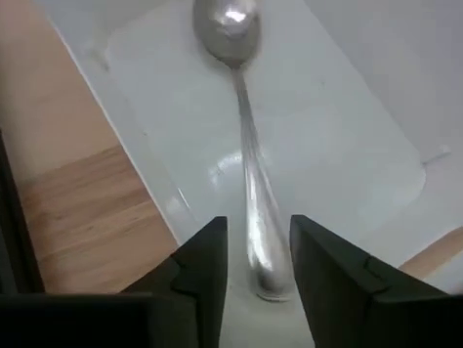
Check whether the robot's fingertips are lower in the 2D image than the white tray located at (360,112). Yes.
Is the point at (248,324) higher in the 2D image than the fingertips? No.
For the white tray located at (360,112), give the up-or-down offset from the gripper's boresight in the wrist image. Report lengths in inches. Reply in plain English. In gripper coordinates, the vertical delta from the gripper's pointing axis to the white tray located at (360,112) is 1.1 in up.
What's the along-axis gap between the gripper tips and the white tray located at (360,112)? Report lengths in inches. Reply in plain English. The forward distance from the fingertips along the gripper's pointing direction to the white tray located at (360,112) is 3.5 in.
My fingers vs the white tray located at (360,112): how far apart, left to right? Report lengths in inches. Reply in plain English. Compared with the fingertips, the white tray located at (360,112) sits off to the side by 2.5 in right.
